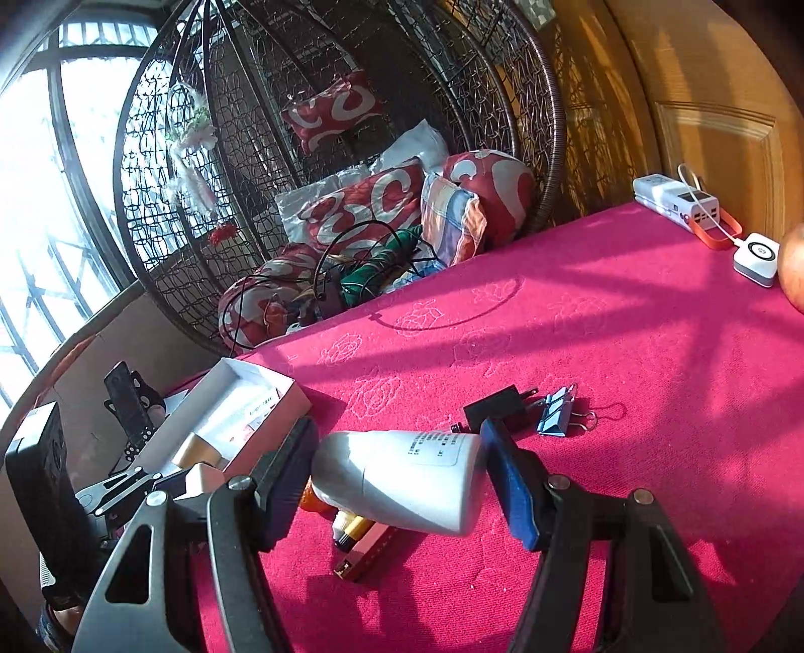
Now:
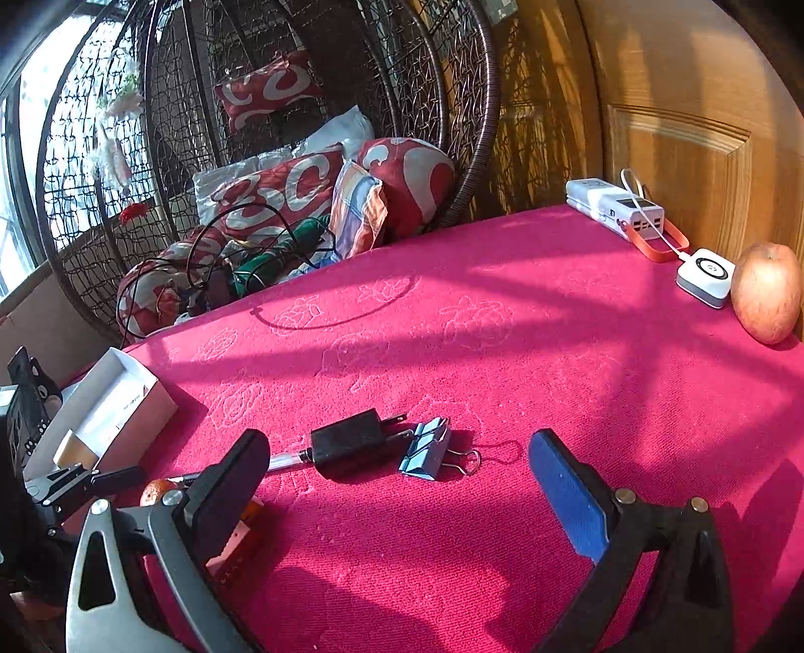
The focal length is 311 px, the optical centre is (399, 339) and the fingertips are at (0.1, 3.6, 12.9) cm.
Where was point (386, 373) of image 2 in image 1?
[513, 360]
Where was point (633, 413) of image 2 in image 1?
[704, 378]
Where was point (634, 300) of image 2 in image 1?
[700, 285]
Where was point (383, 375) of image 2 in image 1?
[510, 362]
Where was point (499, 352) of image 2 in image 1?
[600, 337]
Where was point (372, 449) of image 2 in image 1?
[514, 417]
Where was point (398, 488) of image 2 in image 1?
[537, 446]
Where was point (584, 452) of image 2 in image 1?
[671, 408]
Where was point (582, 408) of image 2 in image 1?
[667, 375]
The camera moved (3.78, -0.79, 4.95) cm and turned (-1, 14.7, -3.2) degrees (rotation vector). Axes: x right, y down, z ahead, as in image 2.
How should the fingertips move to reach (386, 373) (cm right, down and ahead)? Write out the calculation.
Same point in image 1: (513, 360)
Lens distortion: too large to triangulate
Depth by eye: about 21.6 cm
Right of the camera = (x - centre x) * depth / focal length = (386 - 399) * 21.6 / 311 = -0.9 cm
Down from the camera = (y - centre y) * depth / focal length = (373 - 339) * 21.6 / 311 = 2.4 cm
Offset = (right, down, depth) - fingertips = (-0.9, 2.4, 21.6) - (0.1, 3.6, 12.9) = (-1.0, -1.2, 8.7) cm
Between the fingers? no
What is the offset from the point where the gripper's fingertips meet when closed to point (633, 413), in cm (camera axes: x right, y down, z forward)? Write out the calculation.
Same point in image 1: (704, 378)
Lens distortion: too large to triangulate
Depth by eye: about 13.7 cm
Right of the camera: about 13.5 cm
Down from the camera: about 4.3 cm
Offset = (right, down, depth) - fingertips = (13.5, 4.3, 13.7) - (0.1, 3.6, 12.9) = (13.4, 0.7, 0.8) cm
Between the fingers? no
